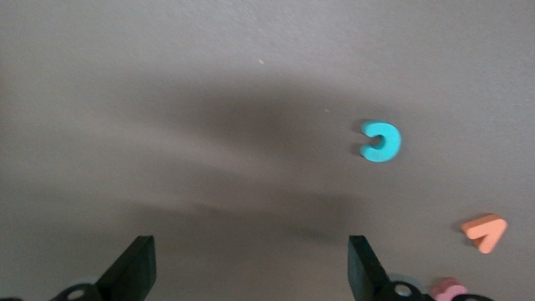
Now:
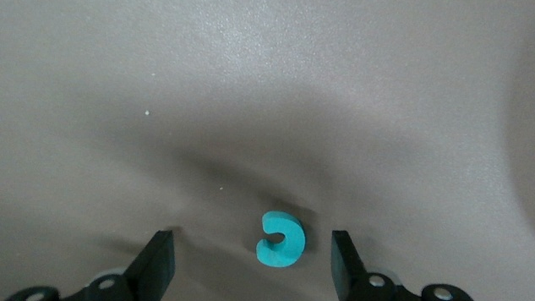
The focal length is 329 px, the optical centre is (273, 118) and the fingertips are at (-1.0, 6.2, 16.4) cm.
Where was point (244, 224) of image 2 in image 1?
[348, 134]
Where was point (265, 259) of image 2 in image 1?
[369, 157]
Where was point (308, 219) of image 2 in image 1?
[401, 124]
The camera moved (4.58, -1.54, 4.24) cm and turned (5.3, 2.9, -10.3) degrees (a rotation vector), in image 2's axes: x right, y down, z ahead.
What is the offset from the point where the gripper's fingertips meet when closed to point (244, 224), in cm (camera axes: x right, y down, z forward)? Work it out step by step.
Same point in image 1: (348, 134)
Lens distortion: small
With the camera's turn undone = (348, 134) rotated by (-5.3, -2.9, 10.3) degrees = (325, 176)
Parallax in x = 325 - 244 = 81 px
Pixels from centre = 325 - 273 = 52 px
Depth = (focal length × move right - pixels from centre × move ahead) / parallax = (329 × 4.58 - 52 × 4.24) / 81 = (1506.82 - 220.48) / 81 = 1286.34 / 81 = 15.9 cm
Right of the camera = (x - centre x) × depth / focal length = (244 - 273) × 15.9 / 329 = -1.4 cm
Down from the camera = (y - centre y) × depth / focal length = (224 - 118) × 15.9 / 329 = 5.1 cm
Offset = (right, down, depth) - fingertips = (-1.4, 5.1, 15.9) - (-1.0, 6.2, 16.4) = (-0.4, -1.1, -0.5) cm
Between the fingers? maybe
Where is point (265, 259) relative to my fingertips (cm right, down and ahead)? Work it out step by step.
Same point in image 1: (369, 157)
Lens distortion: small
With the camera's turn undone = (369, 157) rotated by (-5.3, -2.9, 10.3) degrees = (342, 203)
Parallax in x = 342 - 265 = 77 px
Pixels from centre = 342 - 273 = 69 px
Depth = (focal length × move right - pixels from centre × move ahead) / parallax = (329 × 4.58 - 69 × 4.24) / 77 = (1506.82 - 292.56) / 77 = 1214.26 / 77 = 15.8 cm
Right of the camera = (x - centre x) × depth / focal length = (265 - 273) × 15.8 / 329 = -0.4 cm
Down from the camera = (y - centre y) × depth / focal length = (259 - 118) × 15.8 / 329 = 6.8 cm
Offset = (right, down, depth) - fingertips = (-0.4, 6.8, 15.8) - (-1.0, 6.2, 16.4) = (0.6, 0.6, -0.6) cm
Between the fingers? yes
